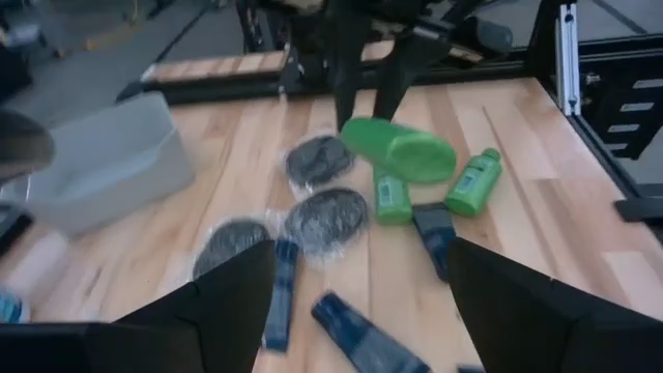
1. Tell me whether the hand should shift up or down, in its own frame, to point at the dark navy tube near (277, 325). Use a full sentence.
In the gripper frame, the vertical direction toward the dark navy tube near (277, 325) is down.
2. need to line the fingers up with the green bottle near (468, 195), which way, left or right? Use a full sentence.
The green bottle near (468, 195) lies to the gripper's right.
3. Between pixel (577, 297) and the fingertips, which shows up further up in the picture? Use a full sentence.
In the picture, the fingertips appear further up.
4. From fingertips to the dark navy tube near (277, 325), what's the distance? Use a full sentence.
The gap from the gripper tips to the dark navy tube near (277, 325) is around 0.221 m.
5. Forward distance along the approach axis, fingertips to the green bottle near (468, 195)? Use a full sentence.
In the pointing direction, the distance still to close between the jaws and the green bottle near (468, 195) is 0.235 m.
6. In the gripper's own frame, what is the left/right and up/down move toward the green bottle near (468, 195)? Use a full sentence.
In the tool frame, pointing the fingers straight at the green bottle near (468, 195) calls for a shift of 0.132 m right and 0.071 m down.
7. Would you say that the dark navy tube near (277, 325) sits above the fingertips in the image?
No.
